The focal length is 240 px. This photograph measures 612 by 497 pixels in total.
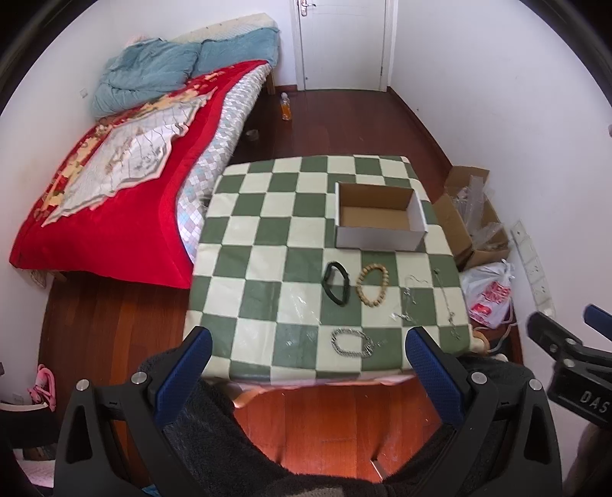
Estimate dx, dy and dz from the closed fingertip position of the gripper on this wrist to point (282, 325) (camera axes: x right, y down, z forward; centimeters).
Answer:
(-4.4, 8.4, 27.3)

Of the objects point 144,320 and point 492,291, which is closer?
point 492,291

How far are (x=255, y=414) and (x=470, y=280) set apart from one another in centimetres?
94.0

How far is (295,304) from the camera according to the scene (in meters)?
0.422

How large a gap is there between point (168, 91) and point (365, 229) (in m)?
1.854

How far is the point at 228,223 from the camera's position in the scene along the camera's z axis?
52.7 centimetres

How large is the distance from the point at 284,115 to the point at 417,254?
1623mm

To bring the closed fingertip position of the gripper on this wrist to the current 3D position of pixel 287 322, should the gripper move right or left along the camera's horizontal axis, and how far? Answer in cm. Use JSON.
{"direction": "left", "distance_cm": 3.6}

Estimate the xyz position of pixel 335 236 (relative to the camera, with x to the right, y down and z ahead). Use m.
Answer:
(0.053, -0.044, 0.448)

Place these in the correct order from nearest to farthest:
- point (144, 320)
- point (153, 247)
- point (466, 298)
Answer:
point (153, 247), point (466, 298), point (144, 320)

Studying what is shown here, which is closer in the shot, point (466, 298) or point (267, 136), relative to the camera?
point (466, 298)

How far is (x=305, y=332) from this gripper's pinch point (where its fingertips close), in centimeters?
28.1

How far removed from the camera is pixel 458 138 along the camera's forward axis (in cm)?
103.0

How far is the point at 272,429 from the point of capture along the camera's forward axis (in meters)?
0.645

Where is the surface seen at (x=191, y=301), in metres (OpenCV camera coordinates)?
(-0.236, 0.085, 0.432)

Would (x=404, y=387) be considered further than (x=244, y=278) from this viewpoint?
Yes

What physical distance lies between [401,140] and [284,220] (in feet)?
4.529

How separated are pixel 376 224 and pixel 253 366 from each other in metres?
0.381

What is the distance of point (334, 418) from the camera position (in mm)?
660

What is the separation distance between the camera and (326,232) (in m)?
0.500

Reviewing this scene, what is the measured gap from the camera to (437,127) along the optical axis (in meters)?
1.229

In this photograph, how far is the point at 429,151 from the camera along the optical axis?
135.6 cm

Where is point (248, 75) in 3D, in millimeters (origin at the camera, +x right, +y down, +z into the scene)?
(-373, -1167, 1118)

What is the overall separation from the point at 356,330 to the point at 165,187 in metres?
0.592

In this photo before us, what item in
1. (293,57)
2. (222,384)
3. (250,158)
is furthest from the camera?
(293,57)

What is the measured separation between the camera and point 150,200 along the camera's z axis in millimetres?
518

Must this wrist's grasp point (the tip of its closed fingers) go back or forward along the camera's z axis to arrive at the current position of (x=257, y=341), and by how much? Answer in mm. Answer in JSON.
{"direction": "forward", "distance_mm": 259}
